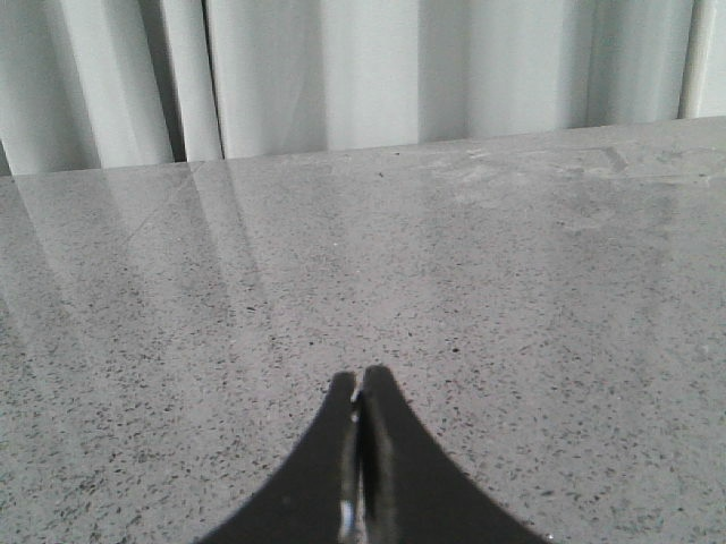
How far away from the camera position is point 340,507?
0.07m

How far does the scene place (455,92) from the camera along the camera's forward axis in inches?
25.48

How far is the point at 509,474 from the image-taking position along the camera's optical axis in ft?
0.68

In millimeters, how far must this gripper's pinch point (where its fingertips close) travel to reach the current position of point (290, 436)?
129

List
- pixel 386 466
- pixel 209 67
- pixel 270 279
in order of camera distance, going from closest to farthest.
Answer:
pixel 386 466, pixel 270 279, pixel 209 67

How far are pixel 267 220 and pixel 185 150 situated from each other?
0.27 m

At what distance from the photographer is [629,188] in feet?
1.51

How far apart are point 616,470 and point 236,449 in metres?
0.14

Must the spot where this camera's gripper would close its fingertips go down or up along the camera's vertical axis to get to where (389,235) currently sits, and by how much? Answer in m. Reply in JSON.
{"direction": "up", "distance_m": 0.050}

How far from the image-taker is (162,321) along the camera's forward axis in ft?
1.08

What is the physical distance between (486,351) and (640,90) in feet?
1.66

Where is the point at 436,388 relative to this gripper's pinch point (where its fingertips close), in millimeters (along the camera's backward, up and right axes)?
(-137, -27, 32)

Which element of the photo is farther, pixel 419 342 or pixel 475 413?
pixel 419 342

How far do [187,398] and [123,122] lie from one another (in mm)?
479

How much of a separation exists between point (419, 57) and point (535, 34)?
12.8cm

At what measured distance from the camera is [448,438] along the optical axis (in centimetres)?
22.5

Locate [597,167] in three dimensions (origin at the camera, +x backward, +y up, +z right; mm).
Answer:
(-518, 85, 219)

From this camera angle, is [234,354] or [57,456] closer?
[57,456]

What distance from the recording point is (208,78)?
0.63 meters

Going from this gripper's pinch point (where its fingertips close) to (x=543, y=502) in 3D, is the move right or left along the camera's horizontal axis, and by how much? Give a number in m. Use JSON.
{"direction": "right", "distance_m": 0.061}

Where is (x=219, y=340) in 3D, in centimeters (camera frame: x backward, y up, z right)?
(-30.5, -4.5, -7.6)

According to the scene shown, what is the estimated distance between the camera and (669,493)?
0.634 feet

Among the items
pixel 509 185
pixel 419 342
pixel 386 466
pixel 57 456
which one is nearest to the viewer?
pixel 386 466

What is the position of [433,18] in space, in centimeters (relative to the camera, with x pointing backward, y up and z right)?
(-60.2, 25.7, 8.0)

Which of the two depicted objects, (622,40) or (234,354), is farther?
(622,40)

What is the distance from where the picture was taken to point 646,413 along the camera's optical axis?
229mm
